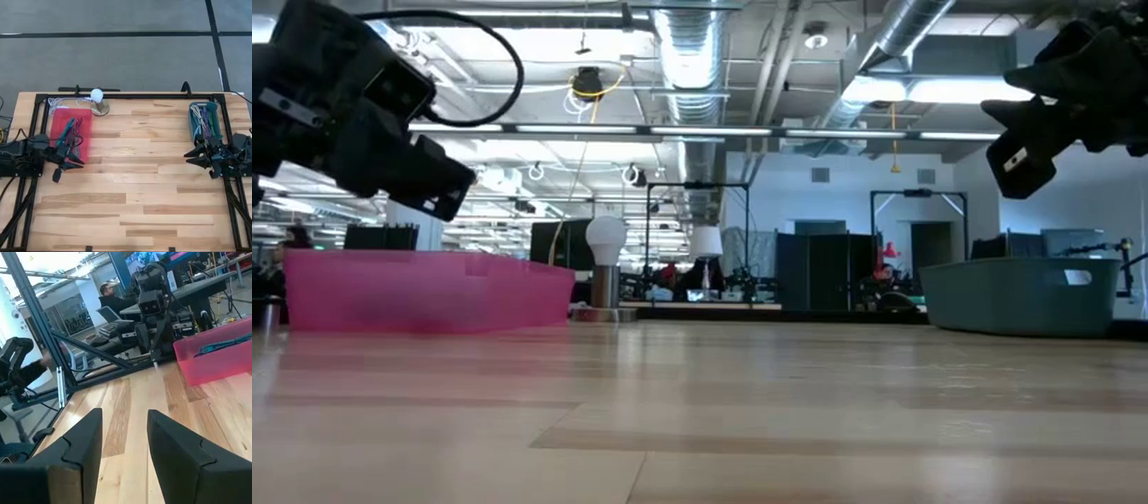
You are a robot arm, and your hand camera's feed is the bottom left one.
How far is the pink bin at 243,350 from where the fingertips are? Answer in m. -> 0.444
